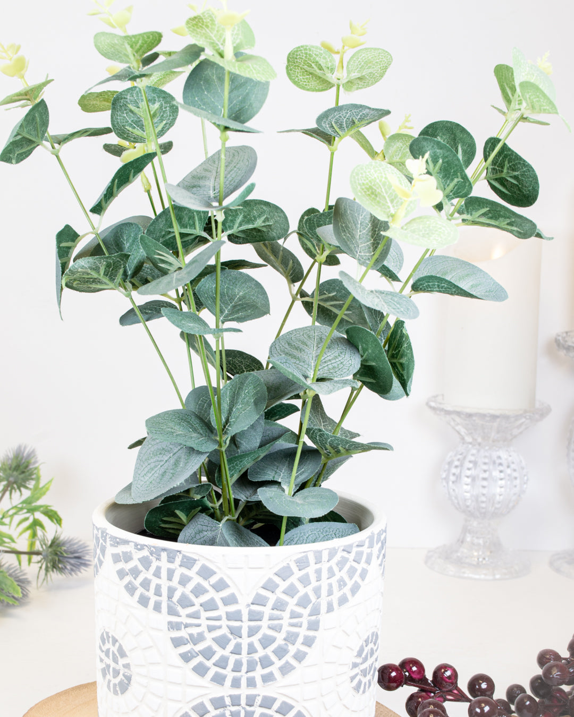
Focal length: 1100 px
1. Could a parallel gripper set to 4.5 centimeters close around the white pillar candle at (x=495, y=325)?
No.
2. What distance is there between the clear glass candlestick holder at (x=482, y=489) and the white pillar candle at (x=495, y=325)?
Around 11.2 centimeters.
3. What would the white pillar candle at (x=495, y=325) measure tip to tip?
Around 11.4 centimeters.
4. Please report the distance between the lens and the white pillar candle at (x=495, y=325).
Around 70.9 centimeters.
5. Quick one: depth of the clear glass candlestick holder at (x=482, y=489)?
Around 73.4 centimeters.
